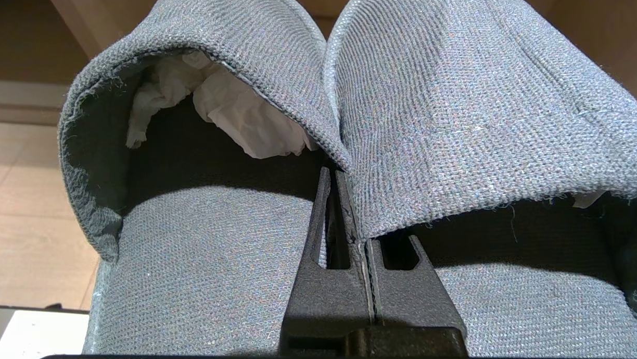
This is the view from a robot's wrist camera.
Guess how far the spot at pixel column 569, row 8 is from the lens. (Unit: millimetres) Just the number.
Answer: 969
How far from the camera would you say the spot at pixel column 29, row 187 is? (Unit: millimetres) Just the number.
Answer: 775
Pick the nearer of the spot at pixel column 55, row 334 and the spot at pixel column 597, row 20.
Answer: spot at pixel column 55, row 334
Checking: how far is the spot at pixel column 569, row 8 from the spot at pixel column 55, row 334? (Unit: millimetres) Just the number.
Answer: 1384
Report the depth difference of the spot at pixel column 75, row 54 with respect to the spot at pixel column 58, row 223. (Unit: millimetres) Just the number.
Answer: 155
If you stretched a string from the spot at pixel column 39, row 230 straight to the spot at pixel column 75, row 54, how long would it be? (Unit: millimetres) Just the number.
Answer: 471
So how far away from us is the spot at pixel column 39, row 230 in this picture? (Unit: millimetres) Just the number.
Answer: 726
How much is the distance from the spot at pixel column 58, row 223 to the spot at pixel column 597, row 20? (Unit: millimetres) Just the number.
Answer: 1410
